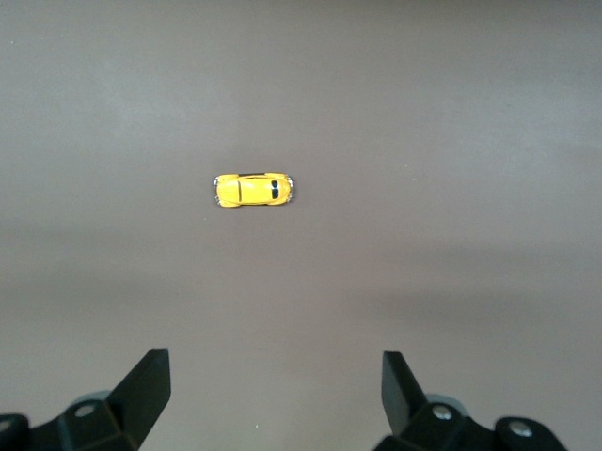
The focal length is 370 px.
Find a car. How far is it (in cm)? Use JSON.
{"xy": [254, 190], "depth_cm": 50.9}
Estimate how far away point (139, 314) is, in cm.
57.9
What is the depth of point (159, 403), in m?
0.140
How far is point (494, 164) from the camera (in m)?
0.527
